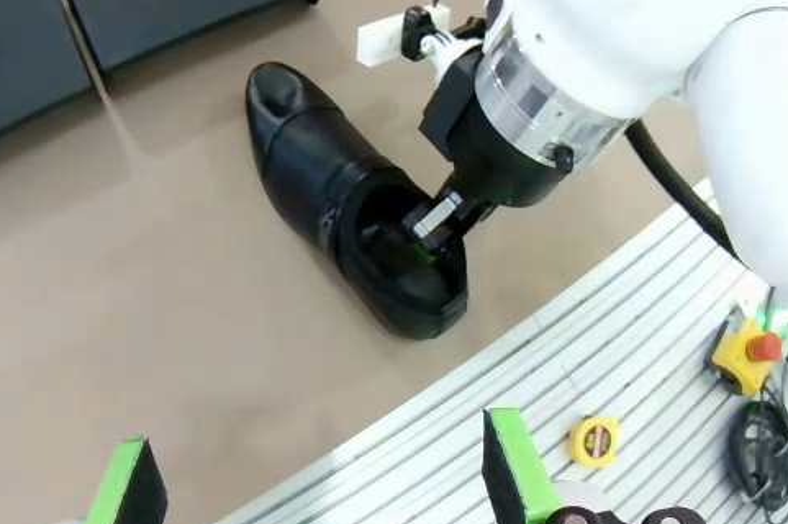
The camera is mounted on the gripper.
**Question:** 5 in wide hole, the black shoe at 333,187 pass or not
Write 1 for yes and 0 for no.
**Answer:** 1

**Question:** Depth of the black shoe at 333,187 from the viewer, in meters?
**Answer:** 0.443 m.

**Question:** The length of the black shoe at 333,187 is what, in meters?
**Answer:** It comes to about 0.259 m.

